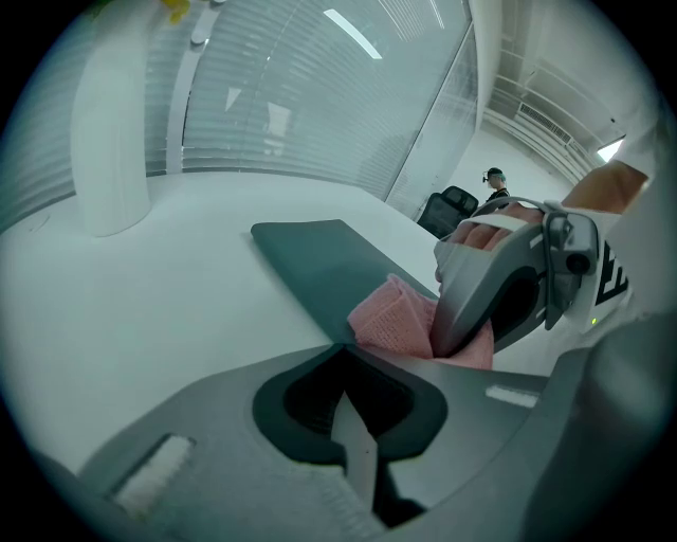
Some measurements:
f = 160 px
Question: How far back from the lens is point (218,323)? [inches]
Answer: approx. 3.8 inches

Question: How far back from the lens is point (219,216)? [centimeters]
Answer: approx. 18.2 centimeters

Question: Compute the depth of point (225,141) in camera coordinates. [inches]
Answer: approx. 10.5 inches

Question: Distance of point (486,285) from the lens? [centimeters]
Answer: approx. 7.5 centimeters

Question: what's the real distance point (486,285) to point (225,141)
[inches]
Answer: approx. 19.9 inches

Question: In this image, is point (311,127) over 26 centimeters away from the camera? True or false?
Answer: true

